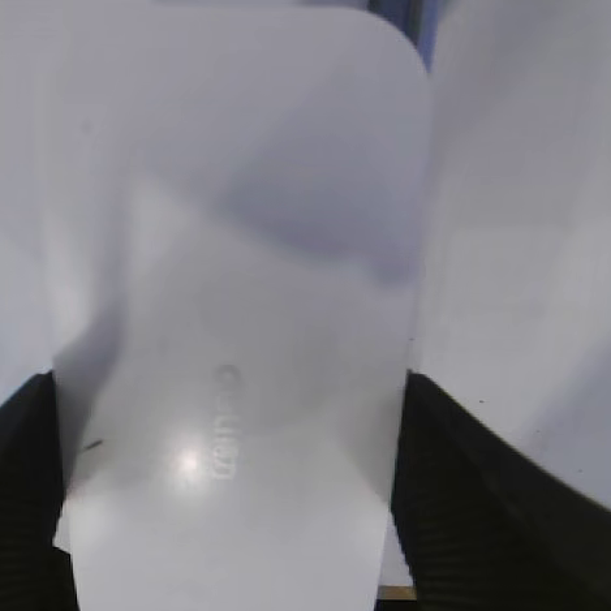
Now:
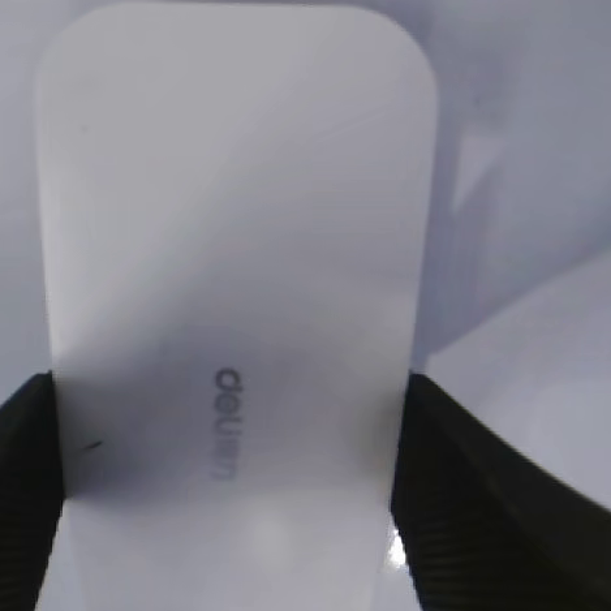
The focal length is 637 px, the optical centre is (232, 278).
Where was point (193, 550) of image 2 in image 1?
out of view
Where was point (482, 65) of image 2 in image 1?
out of view
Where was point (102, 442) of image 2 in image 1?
moved
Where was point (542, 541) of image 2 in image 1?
on the gripper
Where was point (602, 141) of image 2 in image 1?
out of view
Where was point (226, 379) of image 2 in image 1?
moved
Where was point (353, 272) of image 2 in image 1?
out of view
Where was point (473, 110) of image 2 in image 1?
out of view
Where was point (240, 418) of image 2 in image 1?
moved
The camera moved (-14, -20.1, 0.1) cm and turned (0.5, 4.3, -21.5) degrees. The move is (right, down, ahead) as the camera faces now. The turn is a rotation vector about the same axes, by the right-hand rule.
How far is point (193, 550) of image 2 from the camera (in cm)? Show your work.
Match in image 1: out of view, so can't triangulate
Estimated depth ≈ 12.1 cm
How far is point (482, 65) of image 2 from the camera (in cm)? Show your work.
Match in image 1: out of view, so can't triangulate
Estimated depth ≈ 11.5 cm
